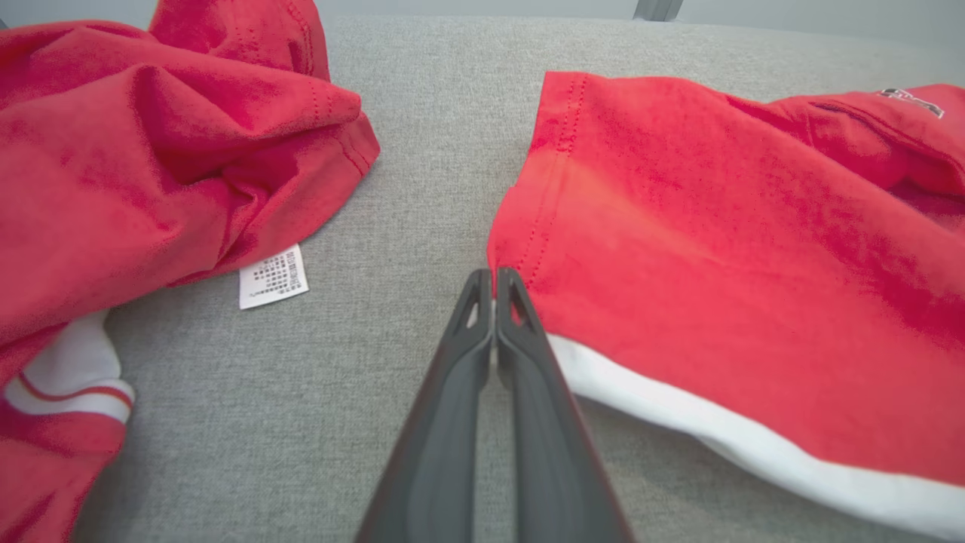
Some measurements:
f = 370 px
Operator: Would the white label go between two walls 5 centimeters apart?
Robot: Yes.
